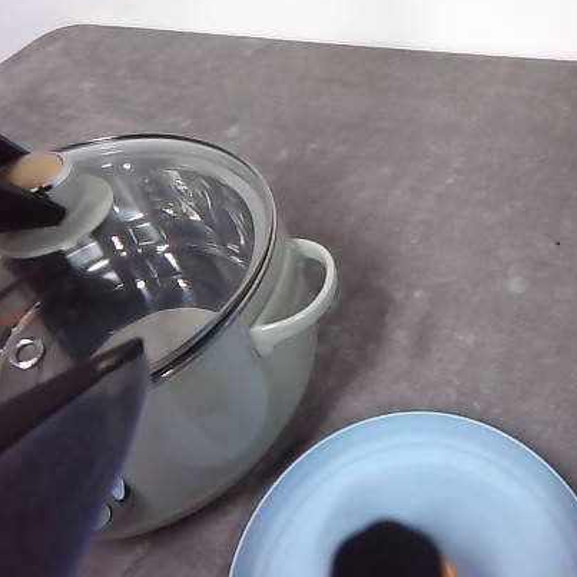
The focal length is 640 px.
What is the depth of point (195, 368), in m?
0.326
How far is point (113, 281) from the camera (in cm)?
48.7
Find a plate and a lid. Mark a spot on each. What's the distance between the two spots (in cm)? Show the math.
Plate: at (440, 473), depth ~ 39.4 cm
Lid: at (10, 308), depth ~ 44.3 cm
Difference in the image plane ~ 30.3 cm
Depth difference = 44.3 - 39.4 = 4.9 cm
Total distance = sqrt(difference in the image plane**2 + depth difference**2) = sqrt(30.3**2 + 4.9**2) = 30.7 cm
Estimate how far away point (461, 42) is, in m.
0.767
